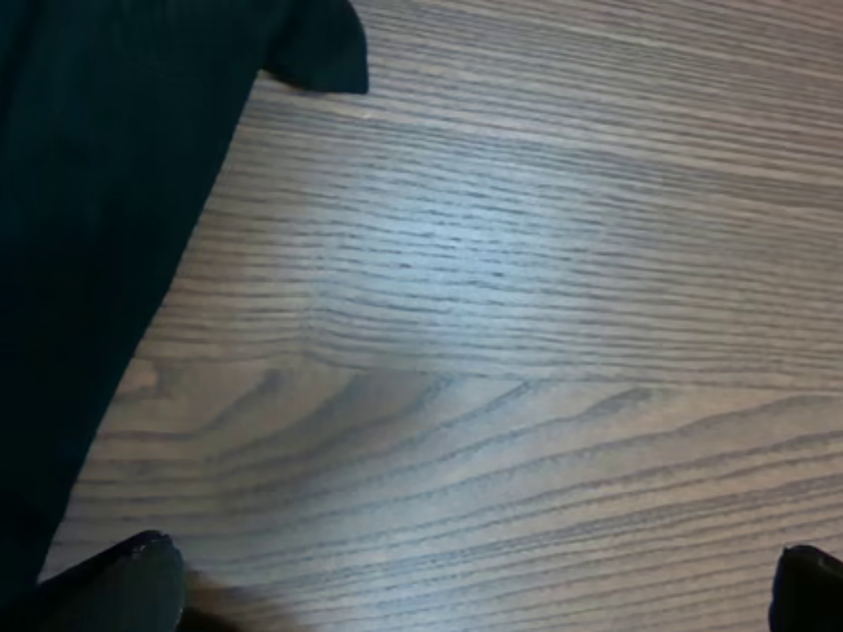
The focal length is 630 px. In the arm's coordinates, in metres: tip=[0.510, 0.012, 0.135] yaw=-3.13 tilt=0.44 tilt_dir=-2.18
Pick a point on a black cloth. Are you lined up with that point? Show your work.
Black cloth: pixel (52, 106)
Going straight down, the gripper lands at: (375, 400)
Gap right in the image ~ -0.096 m
Gap up in the image ~ 0.094 m
Image right, in the arm's axes = (cos(yaw), sin(yaw)) = (cos(-3.13), sin(-3.13)) = (-1.000, -0.012)
Image up, in the arm's axes = (-sin(yaw), cos(yaw)) = (0.012, -1.000)
Move = gap right * image right + gap up * image up = -0.096 * (-1.000, -0.012) + 0.094 * (0.012, -1.000) = (0.097, -0.093) m
Goal = tip + move = (0.510, 0.012) + (0.097, -0.093) = (0.607, -0.081) m
Distance to move = sqrt(0.097**2 + (-0.093)**2) = 0.134 m
Lined up (within 0.02 m)? 0.134 >= 0.02, so no
